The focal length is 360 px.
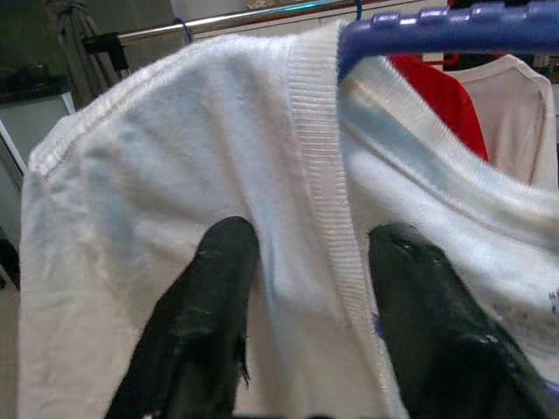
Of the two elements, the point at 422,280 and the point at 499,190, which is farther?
the point at 499,190

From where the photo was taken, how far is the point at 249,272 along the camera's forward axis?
3.52 inches

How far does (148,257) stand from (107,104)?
50 mm

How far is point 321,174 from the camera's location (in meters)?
0.088

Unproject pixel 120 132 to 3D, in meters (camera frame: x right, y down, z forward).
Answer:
(-0.046, -0.021, 0.099)

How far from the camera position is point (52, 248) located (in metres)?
0.126

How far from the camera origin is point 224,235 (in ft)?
0.306

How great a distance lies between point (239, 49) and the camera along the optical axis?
8.5 cm

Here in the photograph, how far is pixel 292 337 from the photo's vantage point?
110mm

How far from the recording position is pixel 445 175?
105 mm

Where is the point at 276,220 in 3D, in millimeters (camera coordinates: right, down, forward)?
(-2, 3, 99)

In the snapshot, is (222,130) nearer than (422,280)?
No

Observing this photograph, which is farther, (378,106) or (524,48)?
(378,106)

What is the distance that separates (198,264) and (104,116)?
5.5 centimetres

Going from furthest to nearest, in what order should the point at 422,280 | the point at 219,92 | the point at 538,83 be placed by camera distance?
the point at 538,83
the point at 219,92
the point at 422,280

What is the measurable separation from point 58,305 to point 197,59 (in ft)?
0.356

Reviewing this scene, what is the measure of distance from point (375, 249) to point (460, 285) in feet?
0.100

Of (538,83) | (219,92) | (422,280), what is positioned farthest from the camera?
(538,83)

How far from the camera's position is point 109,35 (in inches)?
20.79

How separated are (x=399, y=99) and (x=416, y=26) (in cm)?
2.4

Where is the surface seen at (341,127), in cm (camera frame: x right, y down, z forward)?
(1.5, -2.2, 9.6)

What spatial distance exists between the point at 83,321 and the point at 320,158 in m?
0.115

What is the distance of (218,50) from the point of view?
0.087m
